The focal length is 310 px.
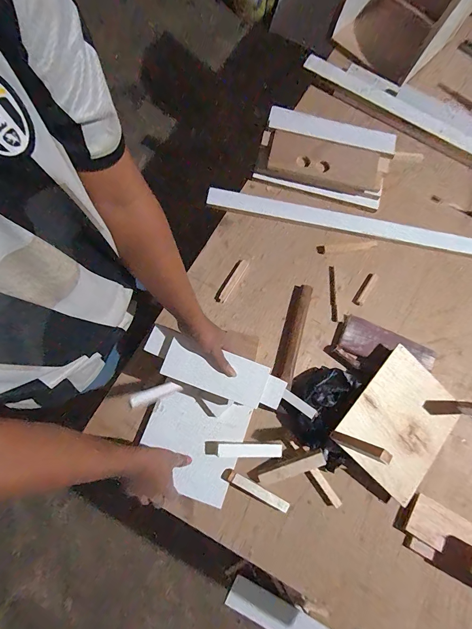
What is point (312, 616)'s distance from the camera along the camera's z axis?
3.857ft

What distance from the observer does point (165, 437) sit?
65.9cm

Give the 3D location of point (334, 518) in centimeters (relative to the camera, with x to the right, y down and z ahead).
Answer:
(20.9, 43.4, 66.4)

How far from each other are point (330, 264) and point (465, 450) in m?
0.518

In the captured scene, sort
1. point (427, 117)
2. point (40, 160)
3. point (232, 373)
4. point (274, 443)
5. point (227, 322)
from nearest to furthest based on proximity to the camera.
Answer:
1. point (40, 160)
2. point (232, 373)
3. point (274, 443)
4. point (227, 322)
5. point (427, 117)

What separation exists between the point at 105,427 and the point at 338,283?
0.628 meters

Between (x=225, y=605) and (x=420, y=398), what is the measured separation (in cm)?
117.6

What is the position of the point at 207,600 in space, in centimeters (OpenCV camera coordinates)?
(-11.0, 111.7, 122.0)

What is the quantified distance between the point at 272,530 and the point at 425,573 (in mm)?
326

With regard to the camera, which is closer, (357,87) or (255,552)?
(255,552)

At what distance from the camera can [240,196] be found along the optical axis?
2.623 ft

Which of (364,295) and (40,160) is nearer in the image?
(40,160)

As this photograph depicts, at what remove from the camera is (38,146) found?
0.257 m

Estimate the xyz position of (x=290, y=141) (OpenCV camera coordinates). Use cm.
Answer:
(14.1, -44.4, 80.3)

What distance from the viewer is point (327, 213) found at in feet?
2.668

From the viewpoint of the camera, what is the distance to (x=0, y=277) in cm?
29.0

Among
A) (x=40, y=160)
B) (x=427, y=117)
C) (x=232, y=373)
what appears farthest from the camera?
(x=427, y=117)

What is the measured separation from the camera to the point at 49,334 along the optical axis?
0.369 metres

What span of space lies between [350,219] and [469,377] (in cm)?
48.1

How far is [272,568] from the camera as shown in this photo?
2.052ft

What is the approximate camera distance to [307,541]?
2.123 ft

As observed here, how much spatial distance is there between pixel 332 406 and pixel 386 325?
239mm

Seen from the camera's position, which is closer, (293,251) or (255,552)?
(255,552)
